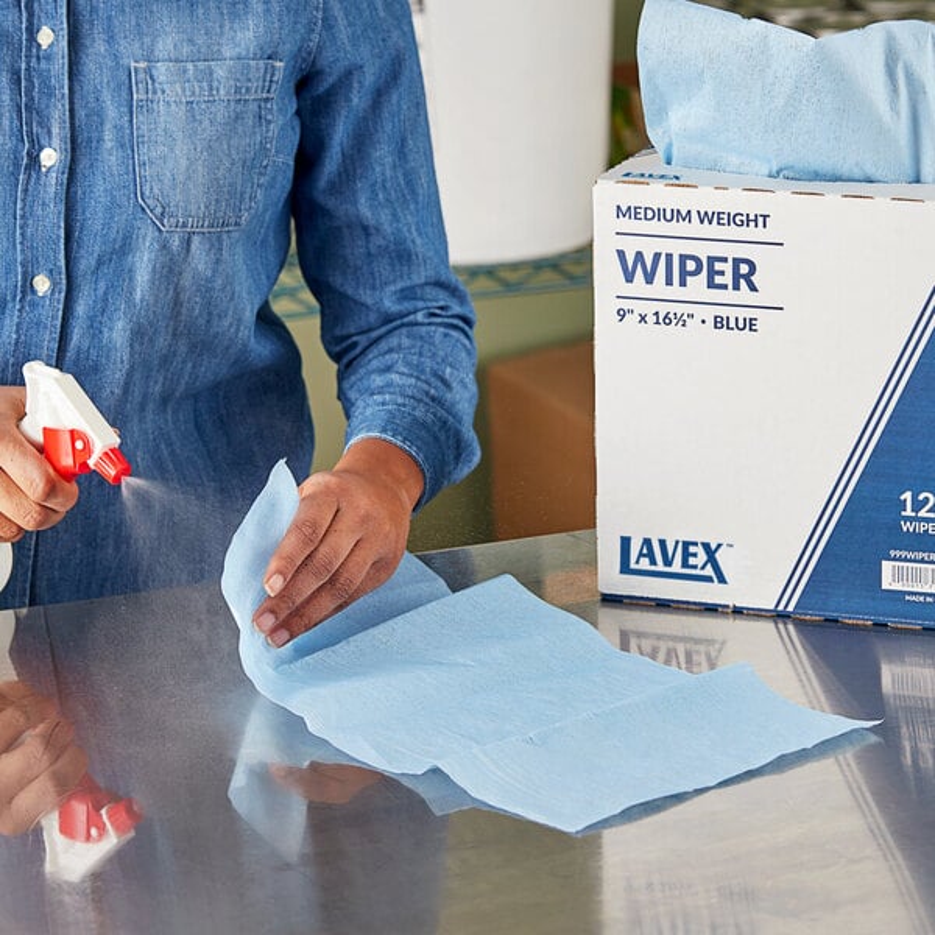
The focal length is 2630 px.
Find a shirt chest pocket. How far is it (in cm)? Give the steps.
Location: (203, 141)
Edge pixels: (186, 229), (217, 61)
Apparent size = √((217 - 186)² + (229 - 61)²) = 171 px
Real size ≈ 12.6 cm
Depth = focal length · real size / apparent size = 2630 · 12.6 / 171 = 193.8 cm
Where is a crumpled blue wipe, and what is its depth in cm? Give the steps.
Location: (507, 691)
Edge pixels: (236, 616), (867, 723)
Apparent size = √((867 - 236)² + (723 - 616)²) = 640 px
Real size ≈ 39.9 cm
Depth = focal length · real size / apparent size = 2630 · 39.9 / 640 = 164.0 cm
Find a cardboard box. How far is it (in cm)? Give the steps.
Location: (543, 441)
Edge pixels: (538, 535), (546, 349)
Apparent size = √((546 - 538)² + (535 - 349)²) = 186 px
Real size ≈ 21.3 cm
Depth = focal length · real size / apparent size = 2630 · 21.3 / 186 = 301.2 cm
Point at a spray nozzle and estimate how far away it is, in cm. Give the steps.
Location: (69, 426)
Edge pixels: (24, 366), (116, 483)
Apparent size = √((116 - 24)² + (483 - 366)²) = 149 px
Real size ≈ 9.4 cm
Depth = focal length · real size / apparent size = 2630 · 9.4 / 149 = 165.9 cm
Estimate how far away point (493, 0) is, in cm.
285.7
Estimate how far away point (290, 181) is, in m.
2.013
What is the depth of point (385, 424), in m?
1.907
